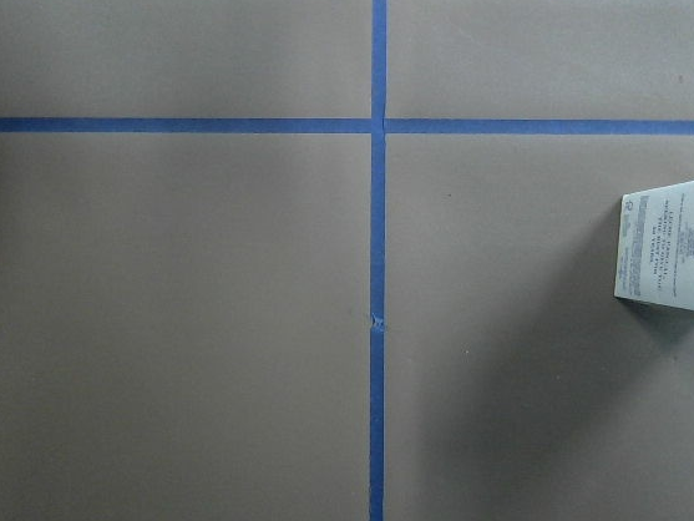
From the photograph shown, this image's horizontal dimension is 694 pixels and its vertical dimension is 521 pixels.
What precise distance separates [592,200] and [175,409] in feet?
1.05

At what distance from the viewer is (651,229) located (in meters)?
0.35

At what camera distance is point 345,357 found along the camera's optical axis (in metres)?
0.40

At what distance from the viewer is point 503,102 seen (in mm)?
393

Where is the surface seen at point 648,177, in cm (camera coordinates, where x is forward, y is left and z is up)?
(39.4, -20.6, 5.7)

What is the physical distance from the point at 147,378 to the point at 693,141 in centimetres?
40.8

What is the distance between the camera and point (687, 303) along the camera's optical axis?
309 mm

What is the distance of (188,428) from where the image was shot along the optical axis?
0.40m

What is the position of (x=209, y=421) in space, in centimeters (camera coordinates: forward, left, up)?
(40.2, 9.5, -11.2)

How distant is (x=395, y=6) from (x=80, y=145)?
23.3cm

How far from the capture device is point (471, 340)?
1.308ft

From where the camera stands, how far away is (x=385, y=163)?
15.56 inches

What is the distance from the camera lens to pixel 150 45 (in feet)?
1.29

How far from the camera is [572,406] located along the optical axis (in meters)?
0.40

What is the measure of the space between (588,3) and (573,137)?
0.09m

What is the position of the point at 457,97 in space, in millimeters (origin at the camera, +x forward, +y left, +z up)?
(393, -75, 110)

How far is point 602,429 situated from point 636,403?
29mm

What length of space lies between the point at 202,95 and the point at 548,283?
269mm
